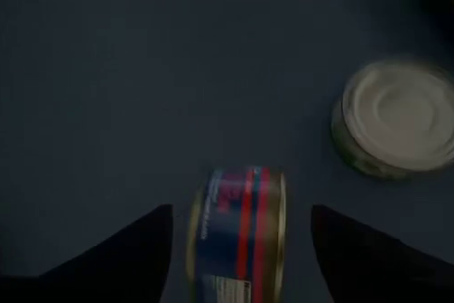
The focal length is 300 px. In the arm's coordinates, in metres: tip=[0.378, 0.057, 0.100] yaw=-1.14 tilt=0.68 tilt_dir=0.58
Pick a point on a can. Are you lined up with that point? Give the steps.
Can: pixel (235, 251)
Where the gripper would land if lowered vertically: (244, 221)
Error right in the image ≈ -0.005 m
Error up in the image ≈ -0.012 m
Image right, in the arm's axes = (cos(yaw), sin(yaw)) = (cos(-1.14), sin(-1.14)) = (0.418, -0.909)
Image up, in the arm's axes = (-sin(yaw), cos(yaw)) = (0.909, 0.418)
Move = error right × image right + error up × image up = -0.005 × (0.418, -0.909) + (-0.012) × (0.909, 0.418) = (-0.013, 0.000) m
Goal = tip + move = (0.378, 0.057) + (-0.013, 0.000) = (0.365, 0.057) m
Length of the move = √((-0.013)² + 0.000²) = 0.013 m
Lined up (within 0.02 m)? 0.013 < 0.02, so yes
